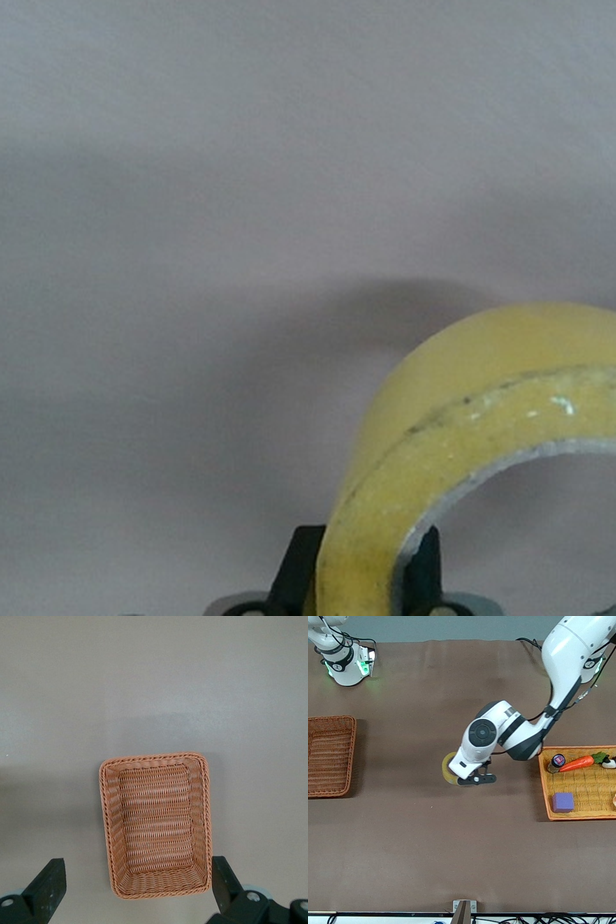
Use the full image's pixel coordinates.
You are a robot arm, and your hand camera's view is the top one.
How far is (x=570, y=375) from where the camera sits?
11.8cm

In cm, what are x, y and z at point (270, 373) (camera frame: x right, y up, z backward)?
(-1.2, -2.3, -23.8)

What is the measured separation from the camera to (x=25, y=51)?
0.22 meters

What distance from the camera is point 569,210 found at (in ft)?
0.71

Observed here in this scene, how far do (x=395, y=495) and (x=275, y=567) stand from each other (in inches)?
5.65

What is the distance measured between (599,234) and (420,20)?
0.09m

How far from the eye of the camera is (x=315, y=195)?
0.729 feet

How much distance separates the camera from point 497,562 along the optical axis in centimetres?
24.9

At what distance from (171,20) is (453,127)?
9.0 cm

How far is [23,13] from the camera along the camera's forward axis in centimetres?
21.7

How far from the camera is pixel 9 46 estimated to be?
0.720ft

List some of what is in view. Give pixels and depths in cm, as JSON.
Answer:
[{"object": "roll", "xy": [595, 505], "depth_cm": 24.0}]

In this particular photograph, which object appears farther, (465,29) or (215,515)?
(215,515)

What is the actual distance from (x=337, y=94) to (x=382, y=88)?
0.01 m

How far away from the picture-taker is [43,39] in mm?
218

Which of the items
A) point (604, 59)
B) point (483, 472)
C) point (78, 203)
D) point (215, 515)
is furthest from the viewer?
point (215, 515)

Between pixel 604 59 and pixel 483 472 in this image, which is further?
pixel 604 59

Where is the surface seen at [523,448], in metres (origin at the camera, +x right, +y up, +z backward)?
(0.040, -0.026, -0.122)
